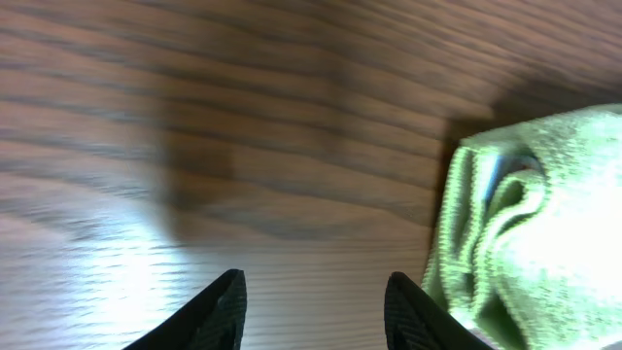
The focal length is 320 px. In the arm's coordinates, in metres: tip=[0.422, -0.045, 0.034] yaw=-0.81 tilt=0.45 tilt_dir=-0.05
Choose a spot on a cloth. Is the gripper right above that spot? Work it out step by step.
Cloth: pixel (521, 278)
Going straight down, the gripper lands at: (275, 237)
Offset right in the picture ≈ 0.111 m
Offset up in the picture ≈ -0.021 m
Picture right, in the arm's axes = (cos(yaw), sin(yaw)) = (cos(-0.81), sin(-0.81)) = (0.689, -0.724)
Picture up, in the arm's axes = (-sin(yaw), cos(yaw)) = (0.724, 0.689)
Move = offset right × picture right + offset up × picture up = 0.111 × (0.689, -0.724) + (-0.021) × (0.724, 0.689) = (0.061, -0.095) m
Target = tip + move = (0.422, -0.045) + (0.061, -0.095) = (0.483, -0.140) m
Length of the move = √(0.061² + (-0.095)²) = 0.113 m
Lined up (within 0.02 m)? 0.113 ≥ 0.02, so no
